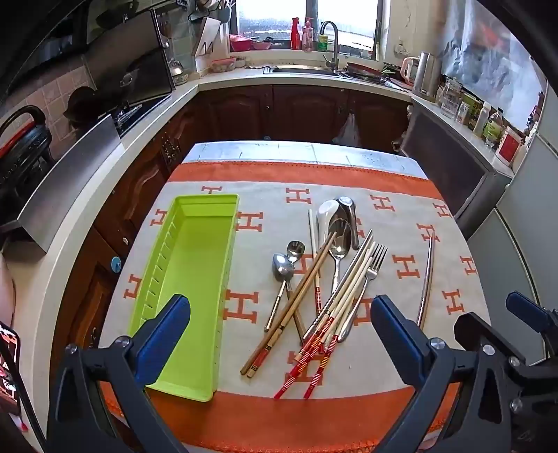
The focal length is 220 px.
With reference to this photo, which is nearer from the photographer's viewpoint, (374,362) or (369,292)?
(374,362)

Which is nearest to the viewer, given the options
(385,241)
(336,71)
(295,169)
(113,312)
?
(113,312)

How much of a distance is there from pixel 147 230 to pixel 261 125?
0.834 m

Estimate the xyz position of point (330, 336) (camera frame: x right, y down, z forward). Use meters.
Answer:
(0.066, 0.125, 0.243)

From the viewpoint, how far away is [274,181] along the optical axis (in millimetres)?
433

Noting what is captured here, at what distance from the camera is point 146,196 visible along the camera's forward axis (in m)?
0.521

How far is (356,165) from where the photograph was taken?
0.485 meters

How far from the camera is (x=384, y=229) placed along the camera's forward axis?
14.00 inches

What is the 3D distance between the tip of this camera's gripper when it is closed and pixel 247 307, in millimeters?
161

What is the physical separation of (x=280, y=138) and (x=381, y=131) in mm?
558

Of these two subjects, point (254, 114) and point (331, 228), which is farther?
point (254, 114)

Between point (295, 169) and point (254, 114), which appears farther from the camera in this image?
point (254, 114)

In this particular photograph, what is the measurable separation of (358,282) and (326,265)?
0.056m

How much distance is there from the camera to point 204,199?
0.346 metres

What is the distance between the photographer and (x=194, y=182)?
0.434 meters

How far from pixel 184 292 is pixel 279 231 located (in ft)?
0.585

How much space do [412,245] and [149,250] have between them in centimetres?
46.8

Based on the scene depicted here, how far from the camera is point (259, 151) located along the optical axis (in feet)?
1.686

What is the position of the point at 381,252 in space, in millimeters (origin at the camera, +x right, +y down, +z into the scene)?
(170, 26, 323)

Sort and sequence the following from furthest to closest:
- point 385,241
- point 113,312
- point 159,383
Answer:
1. point 385,241
2. point 113,312
3. point 159,383

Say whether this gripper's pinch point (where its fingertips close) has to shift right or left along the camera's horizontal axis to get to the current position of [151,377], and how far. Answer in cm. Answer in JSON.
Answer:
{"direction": "left", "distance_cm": 5.1}

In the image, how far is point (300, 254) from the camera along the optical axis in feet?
1.042

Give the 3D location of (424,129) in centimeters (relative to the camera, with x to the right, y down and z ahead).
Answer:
(71.1, -51.8, 75.9)

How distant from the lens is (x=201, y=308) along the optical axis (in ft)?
0.882

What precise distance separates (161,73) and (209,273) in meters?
0.899

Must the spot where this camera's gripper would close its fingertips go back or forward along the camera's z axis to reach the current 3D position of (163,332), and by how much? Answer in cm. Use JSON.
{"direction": "back", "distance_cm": 5.2}

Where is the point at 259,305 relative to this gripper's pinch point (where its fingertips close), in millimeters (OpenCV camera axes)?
(-24, 58, 145)
